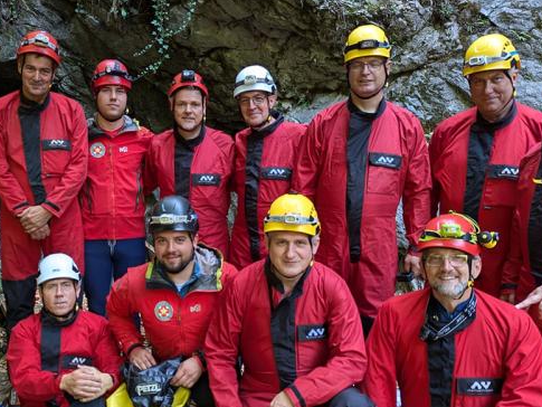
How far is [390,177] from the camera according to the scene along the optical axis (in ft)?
14.0

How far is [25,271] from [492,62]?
3.90m

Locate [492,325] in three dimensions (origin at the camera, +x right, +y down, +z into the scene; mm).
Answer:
(1229, 688, 3269)

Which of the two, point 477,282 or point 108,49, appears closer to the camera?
point 477,282

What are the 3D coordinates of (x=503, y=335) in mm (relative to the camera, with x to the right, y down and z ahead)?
(1281, 738, 3246)

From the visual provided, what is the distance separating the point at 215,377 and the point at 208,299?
1.91 ft

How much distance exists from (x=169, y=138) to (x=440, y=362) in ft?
9.23

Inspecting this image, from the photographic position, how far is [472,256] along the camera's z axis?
327 centimetres

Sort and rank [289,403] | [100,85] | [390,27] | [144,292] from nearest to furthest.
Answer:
[289,403]
[144,292]
[100,85]
[390,27]

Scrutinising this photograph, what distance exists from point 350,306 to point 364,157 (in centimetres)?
122

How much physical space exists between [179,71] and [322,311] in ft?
18.9

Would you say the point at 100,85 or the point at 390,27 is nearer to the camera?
the point at 100,85

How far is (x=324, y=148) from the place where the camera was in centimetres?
442

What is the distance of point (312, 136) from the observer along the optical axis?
450cm

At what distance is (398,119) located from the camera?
435 centimetres

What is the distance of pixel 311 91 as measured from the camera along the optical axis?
7833mm

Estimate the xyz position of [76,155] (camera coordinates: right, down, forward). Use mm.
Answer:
(-1630, -399, 4635)

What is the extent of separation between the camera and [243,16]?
748 centimetres

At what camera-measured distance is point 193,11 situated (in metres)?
7.62

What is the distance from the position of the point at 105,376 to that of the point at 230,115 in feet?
18.5

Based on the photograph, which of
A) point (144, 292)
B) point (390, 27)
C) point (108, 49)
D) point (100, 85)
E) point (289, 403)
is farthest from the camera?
point (108, 49)

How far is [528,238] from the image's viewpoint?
12.4 ft

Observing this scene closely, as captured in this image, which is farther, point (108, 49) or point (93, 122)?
point (108, 49)
